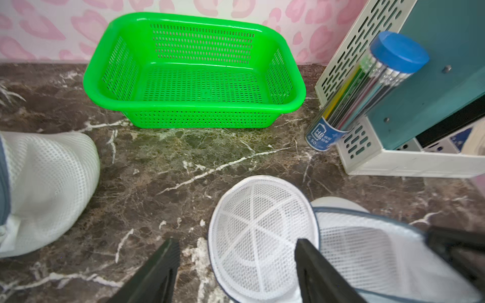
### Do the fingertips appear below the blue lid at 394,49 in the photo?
Yes.

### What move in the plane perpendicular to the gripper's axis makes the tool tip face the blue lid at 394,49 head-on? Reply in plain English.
Approximately 19.7 cm right and 9.8 cm up.

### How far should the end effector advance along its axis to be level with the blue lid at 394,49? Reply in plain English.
17.9 cm from the fingertips.

